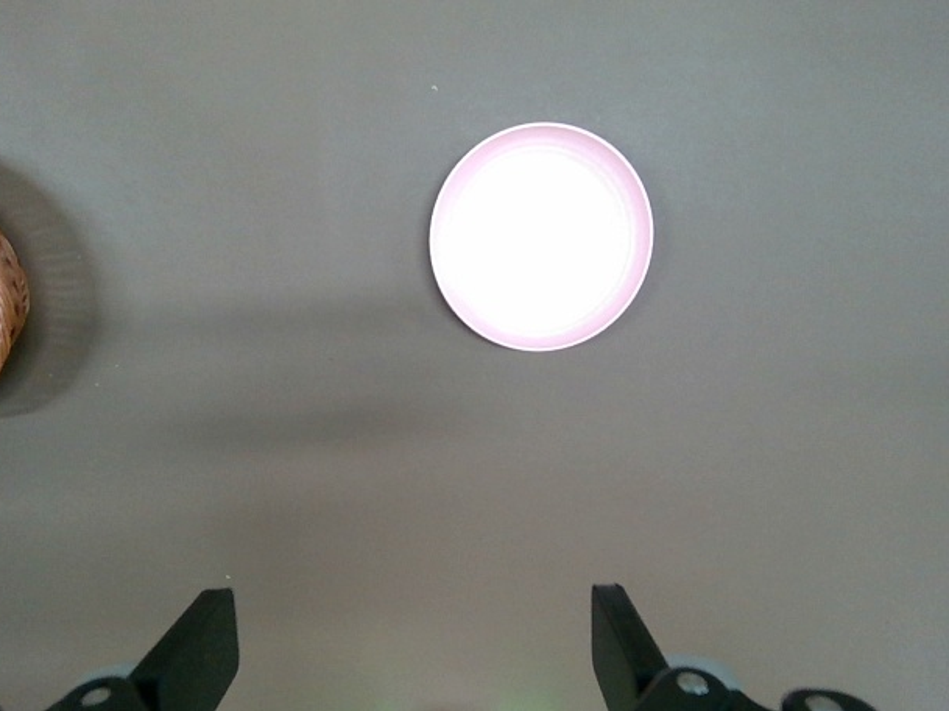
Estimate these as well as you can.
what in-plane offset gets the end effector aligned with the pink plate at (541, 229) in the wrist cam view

Right 3.7 inches / up 5.8 inches.

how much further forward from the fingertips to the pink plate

15.7 inches.

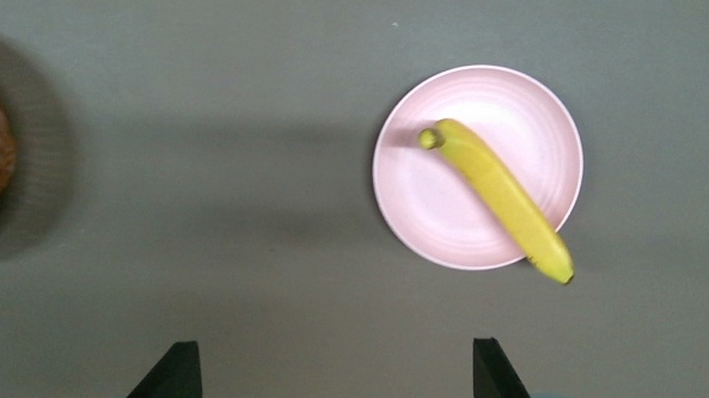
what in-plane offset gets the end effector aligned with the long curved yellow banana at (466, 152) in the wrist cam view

Right 4.0 inches / up 2.1 inches.

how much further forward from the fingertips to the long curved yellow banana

10.1 inches.

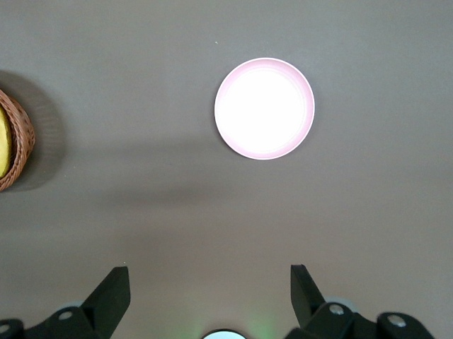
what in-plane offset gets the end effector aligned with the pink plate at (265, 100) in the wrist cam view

Right 3.5 inches / up 6.1 inches.

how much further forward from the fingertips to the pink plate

15.9 inches.

